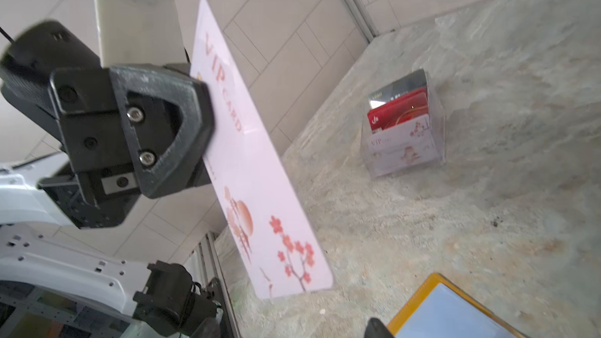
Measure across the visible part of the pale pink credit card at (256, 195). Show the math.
Physical size ≈ 9.1 cm
Opposite edges: (193, 47), (298, 293)
Size in pixels = √((298 - 193)² + (293 - 47)²) = 267 px
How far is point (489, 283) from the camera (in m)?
0.23
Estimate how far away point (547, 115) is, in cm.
28.3
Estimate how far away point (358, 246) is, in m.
0.36
